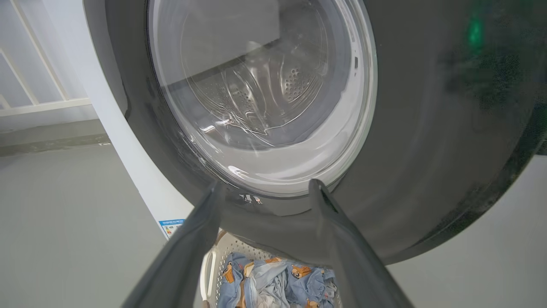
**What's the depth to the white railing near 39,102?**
Approx. 106.9cm

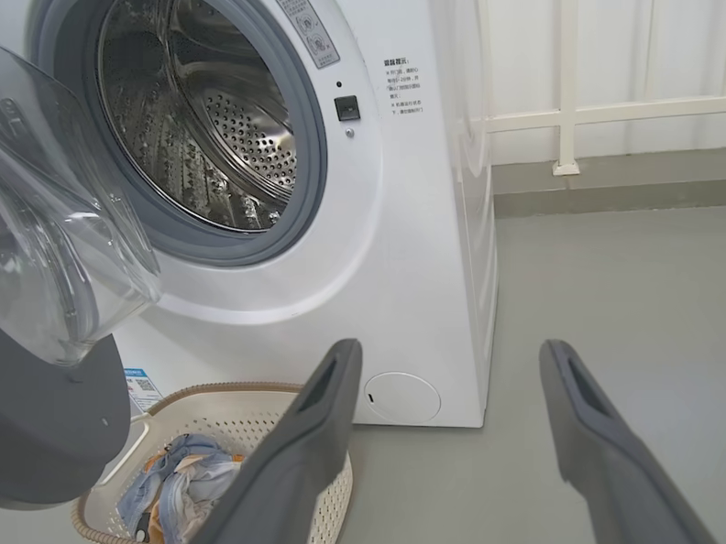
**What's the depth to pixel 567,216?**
Approx. 110.2cm

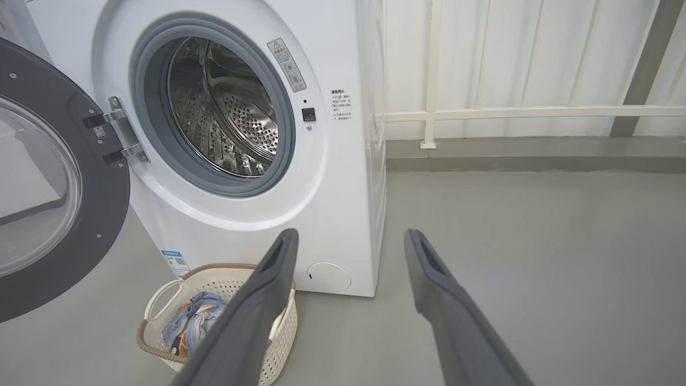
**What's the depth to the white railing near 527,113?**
Approx. 107.1cm

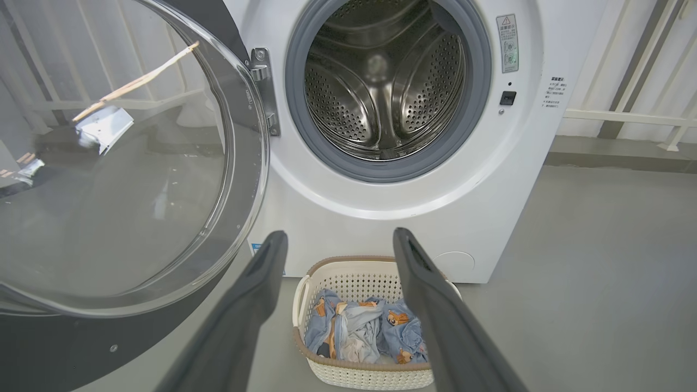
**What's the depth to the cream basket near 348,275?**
Approx. 58.6cm

